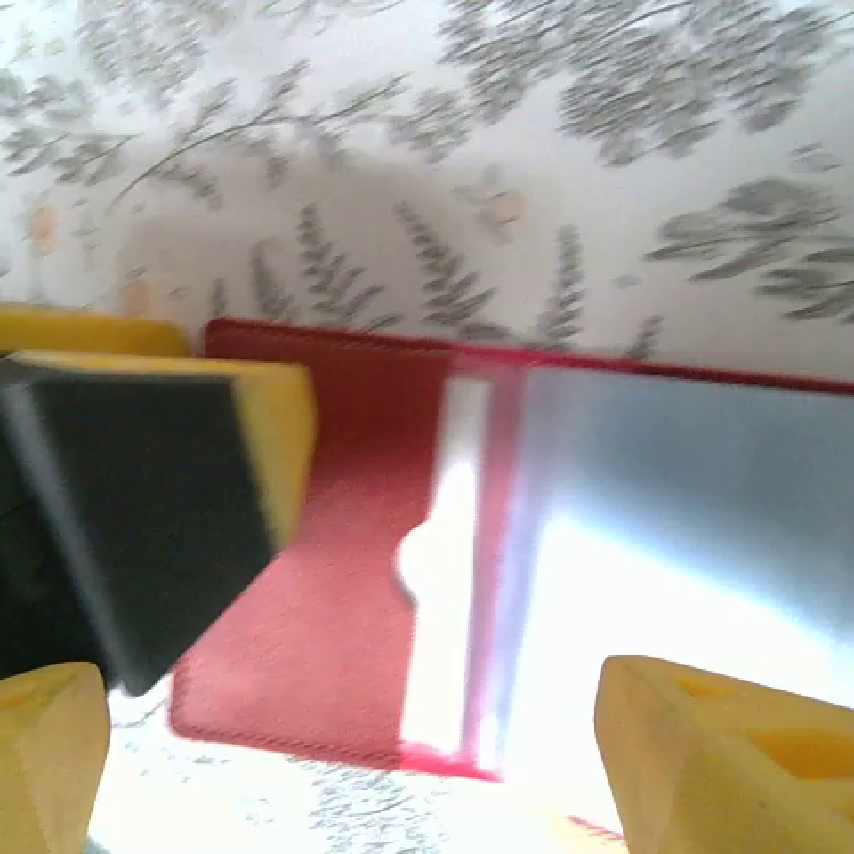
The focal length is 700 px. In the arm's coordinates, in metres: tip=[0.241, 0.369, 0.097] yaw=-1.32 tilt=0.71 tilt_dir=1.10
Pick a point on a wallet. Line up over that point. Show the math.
Wallet: at (525, 515)
Spot straight below the gripper: (539, 577)
Error right in the image ≈ -0.003 m
Error up in the image ≈ 0.014 m
Image right, in the arm's axes = (cos(yaw), sin(yaw)) = (cos(-1.32), sin(-1.32)) = (0.248, -0.969)
Image up, in the arm's axes = (-sin(yaw), cos(yaw)) = (0.969, 0.248)
Move = error right · image right + error up · image up = -0.003 · (0.248, -0.969) + 0.014 · (0.969, 0.248) = (0.013, 0.006) m
Target = tip + move = (0.241, 0.369) + (0.013, 0.006) = (0.254, 0.375) m
Length of the move = √(0.013² + 0.006²) = 0.014 m
Lined up before the move (within 0.02 m)? 0.014 < 0.02, so yes
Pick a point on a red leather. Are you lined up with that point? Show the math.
Red leather: at (299, 668)
Spot straight below the gripper: (539, 577)
Error right in the image ≈ -0.062 m
Error up in the image ≈ -0.029 m
Image right, in the arm's axes = (cos(yaw), sin(yaw)) = (cos(-1.32), sin(-1.32)) = (0.248, -0.969)
Image up, in the arm's axes = (-sin(yaw), cos(yaw)) = (0.969, 0.248)
Move = error right · image right + error up · image up = -0.062 · (0.248, -0.969) + (-0.029) · (0.969, 0.248) = (-0.043, 0.053) m
Target = tip + move = (0.241, 0.369) + (-0.043, 0.053) = (0.198, 0.422) m
Length of the move = √((-0.043)² + 0.053²) = 0.068 m
Lined up (within 0.02 m)? 0.068 ≥ 0.02, so no
